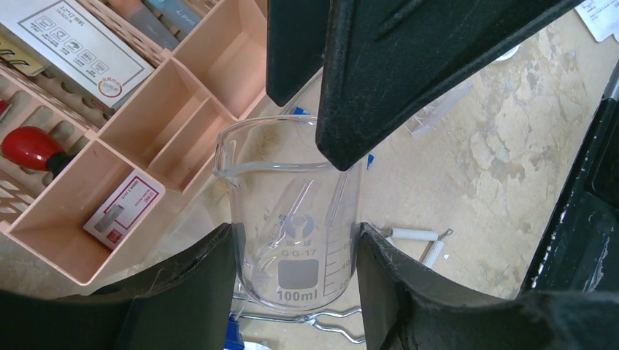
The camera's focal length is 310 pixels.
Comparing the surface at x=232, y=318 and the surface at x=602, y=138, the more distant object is the surface at x=602, y=138.
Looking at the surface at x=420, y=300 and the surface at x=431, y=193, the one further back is the surface at x=431, y=193.
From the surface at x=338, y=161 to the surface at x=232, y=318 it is 25cm.
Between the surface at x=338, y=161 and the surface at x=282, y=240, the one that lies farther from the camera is the surface at x=282, y=240.
